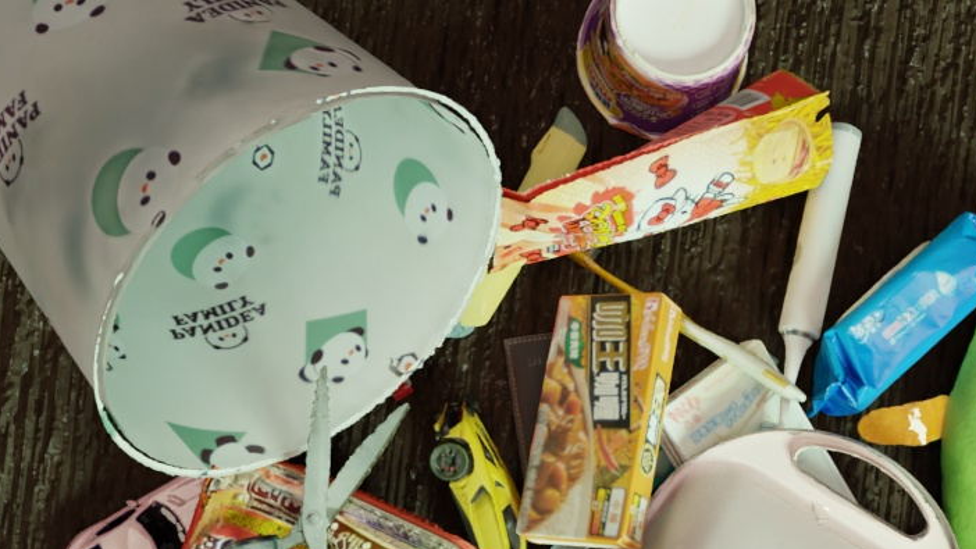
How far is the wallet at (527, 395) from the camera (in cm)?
81.3
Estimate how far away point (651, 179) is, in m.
0.718
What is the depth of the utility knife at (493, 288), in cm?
80.6
